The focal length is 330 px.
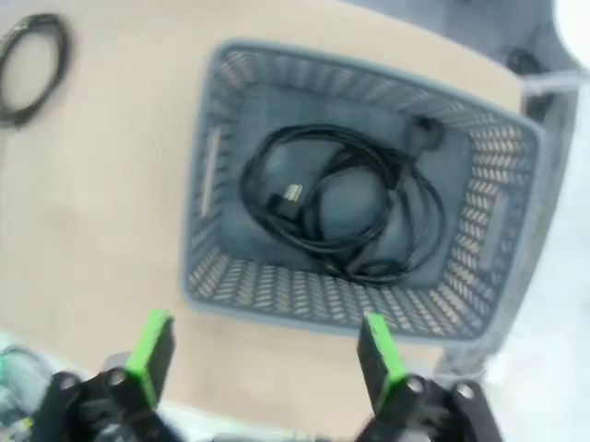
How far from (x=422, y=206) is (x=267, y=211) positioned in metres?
0.183

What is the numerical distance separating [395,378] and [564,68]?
6.248 ft

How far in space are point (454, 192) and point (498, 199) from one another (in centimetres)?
7.3

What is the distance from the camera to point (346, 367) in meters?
0.437

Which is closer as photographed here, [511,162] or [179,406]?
[511,162]

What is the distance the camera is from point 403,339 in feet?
0.935

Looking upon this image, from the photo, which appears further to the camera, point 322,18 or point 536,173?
point 322,18

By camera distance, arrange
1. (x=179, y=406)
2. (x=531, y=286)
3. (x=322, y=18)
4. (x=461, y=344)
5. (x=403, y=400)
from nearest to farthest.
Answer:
(x=403, y=400), (x=461, y=344), (x=322, y=18), (x=179, y=406), (x=531, y=286)

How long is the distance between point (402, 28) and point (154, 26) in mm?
293

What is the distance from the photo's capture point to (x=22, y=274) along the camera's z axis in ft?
1.284

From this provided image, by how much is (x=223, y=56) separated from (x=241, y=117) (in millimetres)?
123

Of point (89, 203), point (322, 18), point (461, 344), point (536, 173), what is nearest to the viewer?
point (536, 173)

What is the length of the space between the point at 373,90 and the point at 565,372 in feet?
4.804

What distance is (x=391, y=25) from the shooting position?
1.095 feet

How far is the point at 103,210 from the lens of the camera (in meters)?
0.374

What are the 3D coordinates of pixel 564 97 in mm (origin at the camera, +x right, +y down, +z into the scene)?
(1324, -643, 1173)

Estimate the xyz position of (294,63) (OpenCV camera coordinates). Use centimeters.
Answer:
(0.0, -13.2, 24.7)

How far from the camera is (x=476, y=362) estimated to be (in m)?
1.407

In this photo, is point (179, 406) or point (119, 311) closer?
point (119, 311)

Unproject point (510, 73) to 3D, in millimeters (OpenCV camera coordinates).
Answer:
(286, -206, 349)

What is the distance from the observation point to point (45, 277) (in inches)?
15.49

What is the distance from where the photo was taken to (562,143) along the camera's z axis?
48.12 inches

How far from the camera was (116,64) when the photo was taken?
1.084 feet
